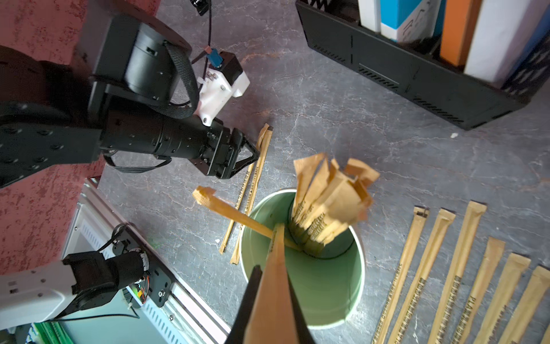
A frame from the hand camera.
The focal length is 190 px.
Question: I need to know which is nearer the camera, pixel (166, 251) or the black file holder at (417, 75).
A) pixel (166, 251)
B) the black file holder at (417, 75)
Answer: B

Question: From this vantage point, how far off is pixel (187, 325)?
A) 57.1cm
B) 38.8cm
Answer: B

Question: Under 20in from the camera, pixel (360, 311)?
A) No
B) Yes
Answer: B

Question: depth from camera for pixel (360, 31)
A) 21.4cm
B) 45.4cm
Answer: A

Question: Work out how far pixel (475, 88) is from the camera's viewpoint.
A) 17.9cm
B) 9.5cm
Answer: A

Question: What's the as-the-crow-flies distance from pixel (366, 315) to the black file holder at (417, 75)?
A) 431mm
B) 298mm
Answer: B

